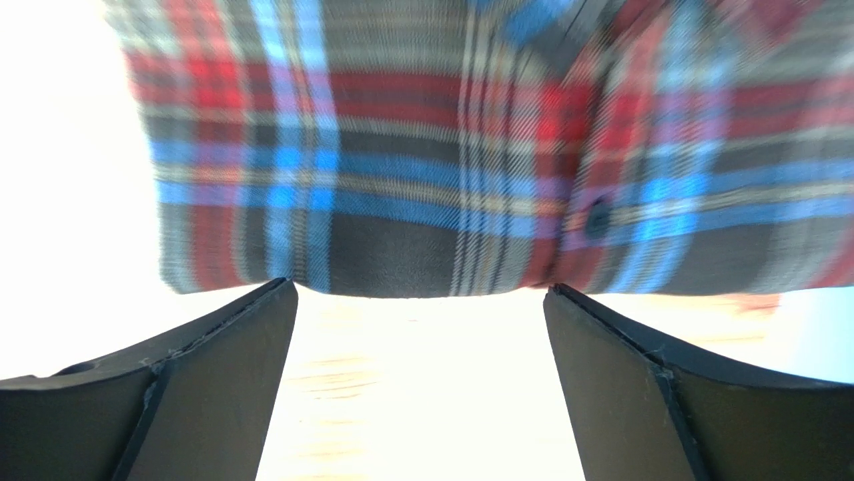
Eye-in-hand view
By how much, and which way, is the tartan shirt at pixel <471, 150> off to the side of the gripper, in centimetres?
1.9 cm right
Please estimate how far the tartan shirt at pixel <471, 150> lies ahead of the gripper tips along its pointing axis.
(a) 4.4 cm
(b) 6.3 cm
(a)
